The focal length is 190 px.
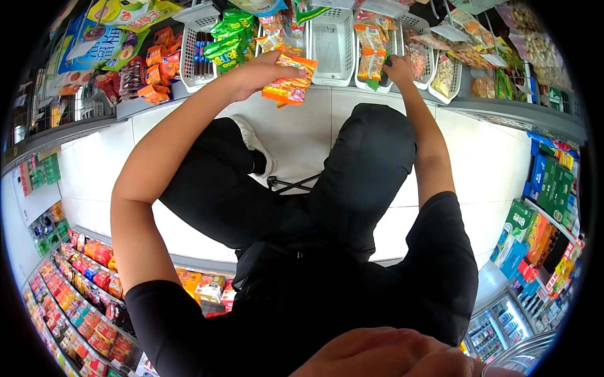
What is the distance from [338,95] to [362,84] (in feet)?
0.502

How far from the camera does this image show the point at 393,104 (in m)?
0.664

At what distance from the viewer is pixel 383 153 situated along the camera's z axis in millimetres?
231

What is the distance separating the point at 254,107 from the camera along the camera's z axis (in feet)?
2.250

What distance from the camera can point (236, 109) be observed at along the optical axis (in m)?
0.675

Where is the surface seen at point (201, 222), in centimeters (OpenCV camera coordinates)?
(-19.1, 6.4, 35.0)

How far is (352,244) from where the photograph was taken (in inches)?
17.41

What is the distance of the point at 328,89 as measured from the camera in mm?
650

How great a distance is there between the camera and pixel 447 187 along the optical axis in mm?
264

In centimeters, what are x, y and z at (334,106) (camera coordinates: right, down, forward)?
(14.1, -31.8, 67.4)

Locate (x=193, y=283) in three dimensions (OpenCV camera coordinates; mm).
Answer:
(-526, 472, 801)

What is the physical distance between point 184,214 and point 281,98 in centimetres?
29.1

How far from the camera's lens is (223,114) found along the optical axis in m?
0.666

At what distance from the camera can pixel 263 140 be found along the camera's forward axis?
0.768 m
